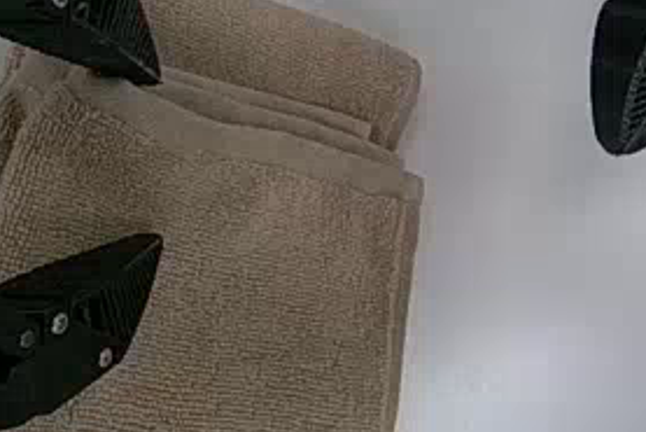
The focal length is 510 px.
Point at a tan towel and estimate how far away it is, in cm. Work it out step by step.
Location: (232, 36)
Edges: (248, 87), (279, 4)
Span in pixels = √((279 - 248)² + (87 - 4)²) = 89 px
Real span ≈ 4.2 cm
Depth = focal length × real span / span in pixels = 510 × 4.2 / 89 = 24.1 cm
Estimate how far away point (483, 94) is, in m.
0.311
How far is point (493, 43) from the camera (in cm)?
31.6
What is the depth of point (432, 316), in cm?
28.9
